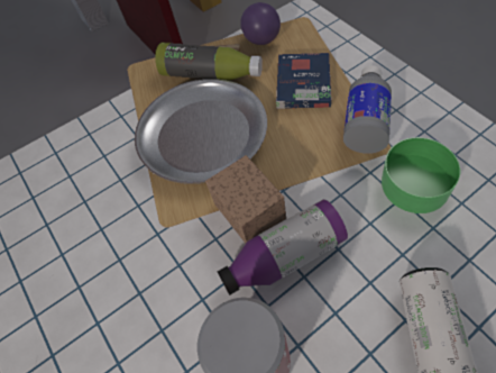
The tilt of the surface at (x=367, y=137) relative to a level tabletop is 90°.
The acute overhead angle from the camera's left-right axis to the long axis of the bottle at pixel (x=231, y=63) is 12°.
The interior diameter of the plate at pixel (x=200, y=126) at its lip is 18.4 cm.
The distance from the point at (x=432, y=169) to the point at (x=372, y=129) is 10.0 cm.
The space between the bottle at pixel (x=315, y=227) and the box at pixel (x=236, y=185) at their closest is 0.7 cm.
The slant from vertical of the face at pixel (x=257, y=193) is 90°.
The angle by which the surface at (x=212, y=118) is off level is 0°.
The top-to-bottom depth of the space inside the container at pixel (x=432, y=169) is 3.7 cm.
